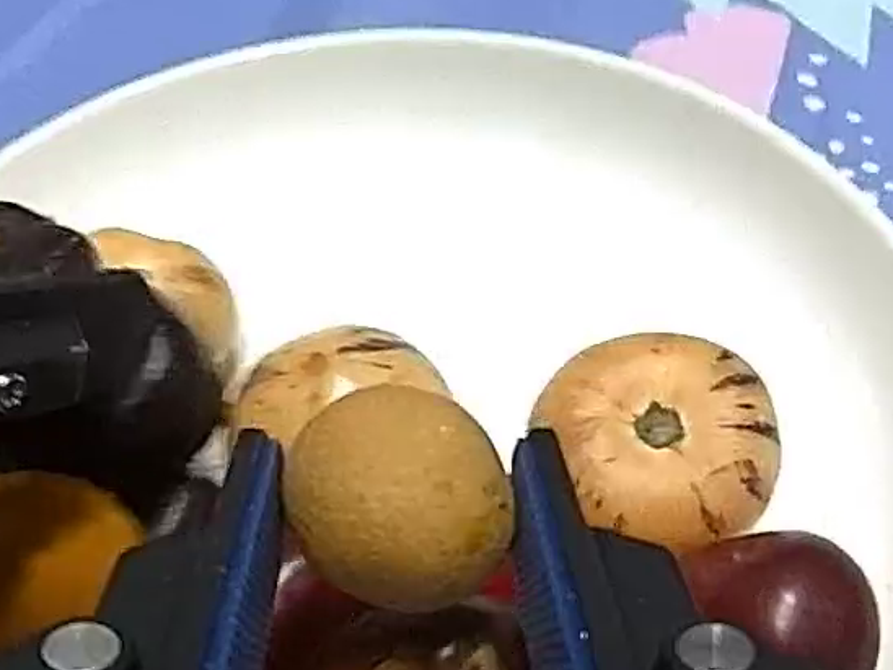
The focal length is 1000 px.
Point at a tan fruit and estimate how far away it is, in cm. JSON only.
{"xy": [393, 491], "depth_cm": 10.9}
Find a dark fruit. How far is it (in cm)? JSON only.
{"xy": [792, 594], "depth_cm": 13.3}
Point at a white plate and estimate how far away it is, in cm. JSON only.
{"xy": [510, 204], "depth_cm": 25.1}
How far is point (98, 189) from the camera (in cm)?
25.8
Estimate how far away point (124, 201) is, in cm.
26.0
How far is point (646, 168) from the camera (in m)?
0.239
